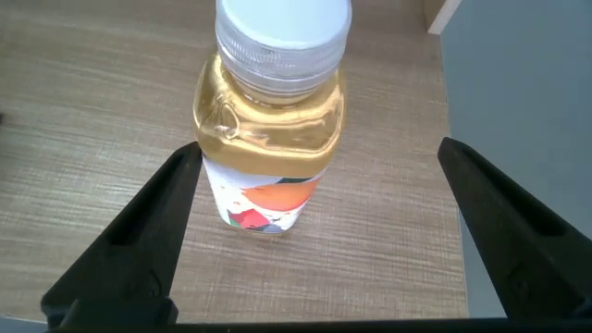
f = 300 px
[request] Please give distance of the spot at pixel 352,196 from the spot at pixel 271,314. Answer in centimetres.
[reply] 11.8 cm
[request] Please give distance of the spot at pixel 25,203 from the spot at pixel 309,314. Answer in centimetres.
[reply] 24.1 cm
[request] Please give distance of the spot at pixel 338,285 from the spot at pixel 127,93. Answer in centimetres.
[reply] 26.5 cm
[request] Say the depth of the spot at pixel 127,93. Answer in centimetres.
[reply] 29.6 cm
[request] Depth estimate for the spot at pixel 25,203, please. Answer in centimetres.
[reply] 23.9 cm
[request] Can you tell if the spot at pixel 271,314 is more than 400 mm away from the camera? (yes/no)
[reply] No
